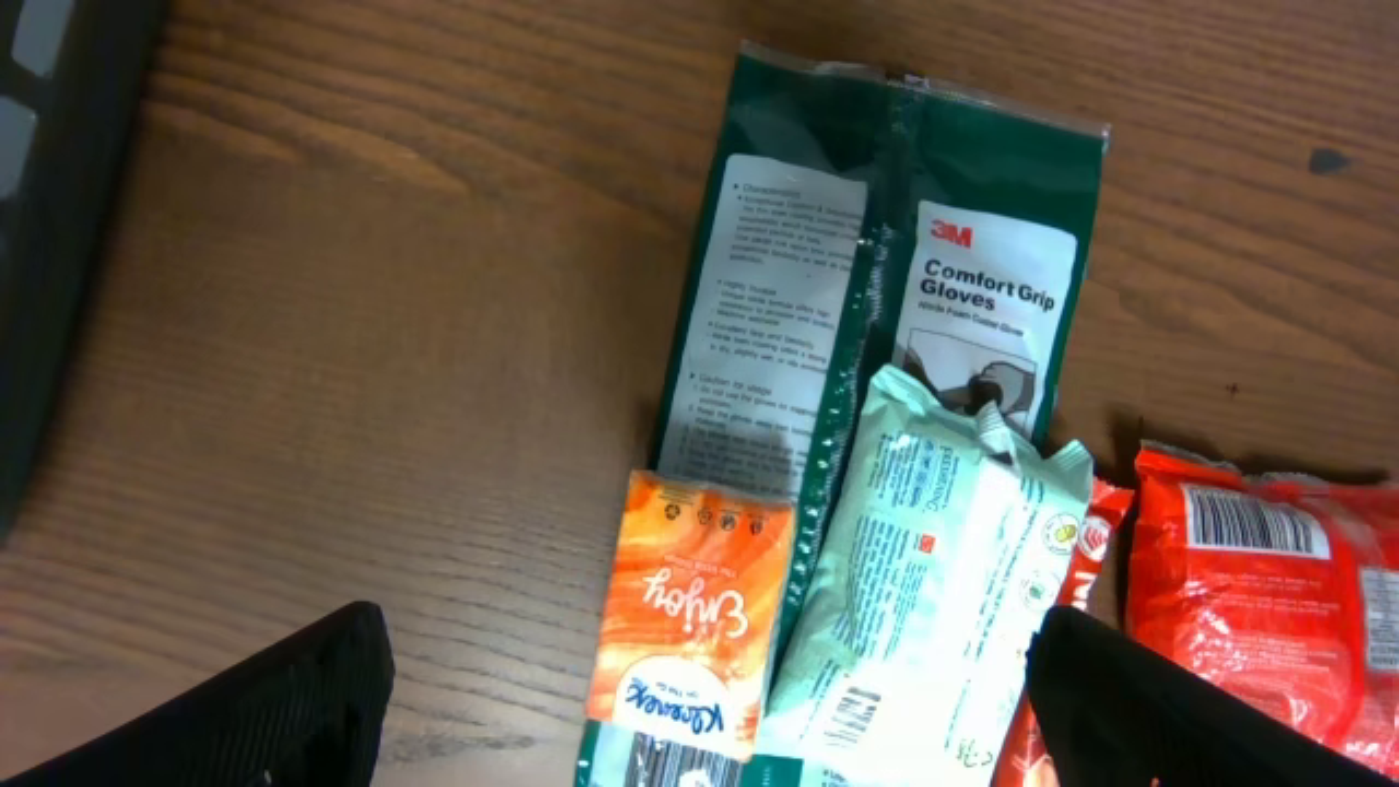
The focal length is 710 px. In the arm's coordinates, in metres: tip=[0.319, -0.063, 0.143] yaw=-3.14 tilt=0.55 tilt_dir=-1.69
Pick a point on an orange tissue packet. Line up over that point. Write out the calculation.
Orange tissue packet: at (687, 637)
Going straight down, the gripper lands at: (674, 546)
Error right in the image ≈ 0.004 m
Error up in the image ≈ -0.026 m
Image right, in the arm's axes = (cos(yaw), sin(yaw)) = (cos(-3.14), sin(-3.14)) = (-1.000, -0.002)
Image up, in the arm's axes = (-sin(yaw), cos(yaw)) = (0.002, -1.000)
Move = error right × image right + error up × image up = 0.004 × (-1.000, -0.002) + (-0.026) × (0.002, -1.000) = (-0.004, 0.026) m
Goal = tip + move = (0.319, -0.063) + (-0.004, 0.026) = (0.315, -0.037) m
Length of the move = √((-0.004)² + 0.026²) = 0.026 m
Lined up already (within 0.02 m)? 0.026 ≥ 0.02, so no
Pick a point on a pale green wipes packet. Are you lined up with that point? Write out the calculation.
Pale green wipes packet: at (958, 512)
Going straight down, the gripper lands at: (674, 546)
Error right in the image ≈ 0.086 m
Error up in the image ≈ 0.009 m
Image right, in the arm's axes = (cos(yaw), sin(yaw)) = (cos(-3.14), sin(-3.14)) = (-1.000, -0.002)
Image up, in the arm's axes = (-sin(yaw), cos(yaw)) = (0.002, -1.000)
Move = error right × image right + error up × image up = 0.086 × (-1.000, -0.002) + 0.009 × (0.002, -1.000) = (-0.086, -0.009) m
Goal = tip + move = (0.319, -0.063) + (-0.086, -0.009) = (0.233, -0.072) m
Length of the move = √((-0.086)² + (-0.009)²) = 0.086 m
Lined up (within 0.02 m)? 0.086 ≥ 0.02, so no
